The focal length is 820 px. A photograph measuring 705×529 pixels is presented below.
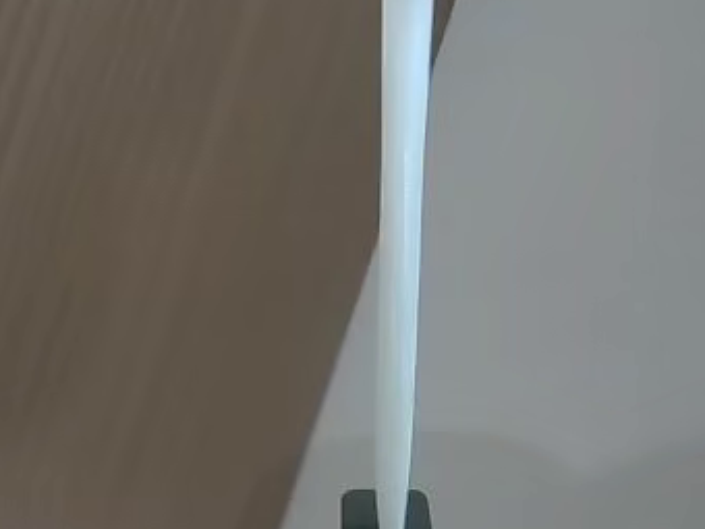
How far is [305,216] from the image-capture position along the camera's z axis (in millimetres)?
626

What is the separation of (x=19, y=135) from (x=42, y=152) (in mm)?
16

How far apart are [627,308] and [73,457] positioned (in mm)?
384

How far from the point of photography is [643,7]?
0.588m

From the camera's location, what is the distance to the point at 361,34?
60.1 cm

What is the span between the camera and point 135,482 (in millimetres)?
524

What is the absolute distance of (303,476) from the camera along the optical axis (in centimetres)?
74.2

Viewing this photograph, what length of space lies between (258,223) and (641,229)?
0.884 feet

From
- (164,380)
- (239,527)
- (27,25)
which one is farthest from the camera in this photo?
(239,527)

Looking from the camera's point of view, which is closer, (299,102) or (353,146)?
(299,102)

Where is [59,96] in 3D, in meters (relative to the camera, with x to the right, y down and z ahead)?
(-0.128, -0.073, 0.364)

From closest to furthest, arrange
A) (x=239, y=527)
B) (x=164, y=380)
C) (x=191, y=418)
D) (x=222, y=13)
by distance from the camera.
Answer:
(x=222, y=13) → (x=164, y=380) → (x=191, y=418) → (x=239, y=527)

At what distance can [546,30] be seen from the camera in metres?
0.619

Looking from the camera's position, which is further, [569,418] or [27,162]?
[569,418]

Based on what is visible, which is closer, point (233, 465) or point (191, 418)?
point (191, 418)

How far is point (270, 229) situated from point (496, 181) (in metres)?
0.180

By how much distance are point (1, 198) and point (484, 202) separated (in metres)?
0.380

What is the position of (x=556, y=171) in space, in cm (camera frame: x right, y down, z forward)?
(15.1, -6.8, 61.1)

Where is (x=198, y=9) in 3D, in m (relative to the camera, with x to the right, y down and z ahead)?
(-0.079, -0.130, 0.431)

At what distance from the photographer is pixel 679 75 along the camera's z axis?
57.5cm

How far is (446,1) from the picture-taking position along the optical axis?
25.97 inches

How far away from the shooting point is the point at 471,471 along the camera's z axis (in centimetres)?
62.6

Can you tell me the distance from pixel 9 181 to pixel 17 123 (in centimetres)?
2.5
